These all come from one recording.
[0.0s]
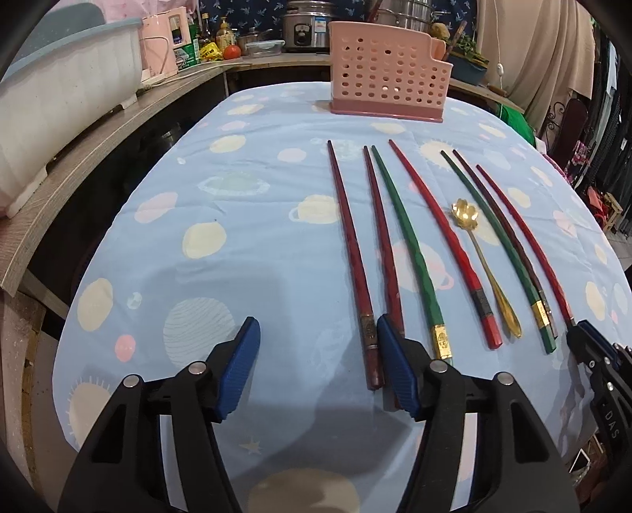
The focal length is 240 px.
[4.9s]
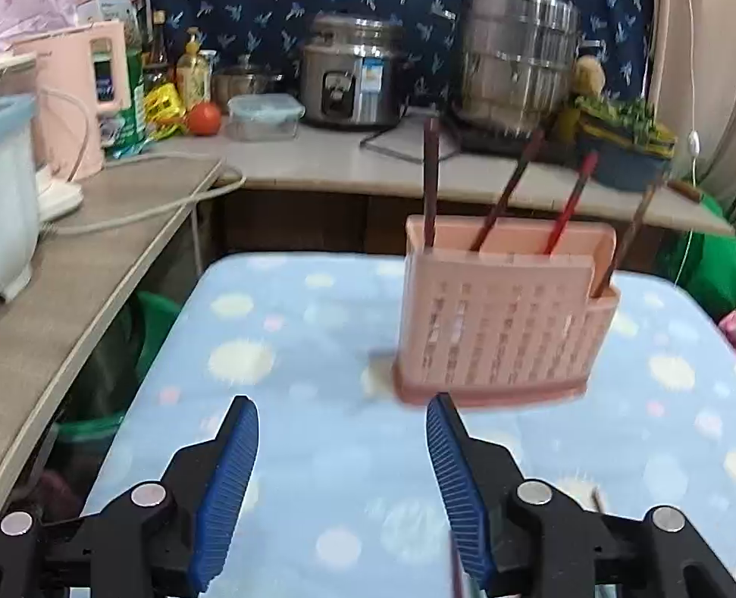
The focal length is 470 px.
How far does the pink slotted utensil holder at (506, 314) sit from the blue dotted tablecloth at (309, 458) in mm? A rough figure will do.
About 183 mm.
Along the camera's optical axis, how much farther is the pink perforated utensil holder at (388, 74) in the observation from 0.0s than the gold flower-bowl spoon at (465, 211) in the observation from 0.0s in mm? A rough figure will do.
The pink perforated utensil holder at (388, 74) in the observation from 0.0s sits 89 mm further back.
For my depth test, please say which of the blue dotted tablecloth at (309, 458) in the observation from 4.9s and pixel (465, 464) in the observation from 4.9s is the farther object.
My answer is the blue dotted tablecloth at (309, 458) in the observation from 4.9s.
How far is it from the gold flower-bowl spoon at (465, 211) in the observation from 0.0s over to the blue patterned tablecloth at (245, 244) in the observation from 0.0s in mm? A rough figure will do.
Somewhere around 173 mm.
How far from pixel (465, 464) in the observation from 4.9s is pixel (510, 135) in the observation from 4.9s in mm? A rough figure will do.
approx 959 mm
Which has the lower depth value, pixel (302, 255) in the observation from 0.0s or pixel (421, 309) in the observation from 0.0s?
Pixel (421, 309) in the observation from 0.0s is the nearer one.
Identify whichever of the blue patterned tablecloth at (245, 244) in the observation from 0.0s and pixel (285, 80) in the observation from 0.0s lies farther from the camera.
It would be pixel (285, 80) in the observation from 0.0s.
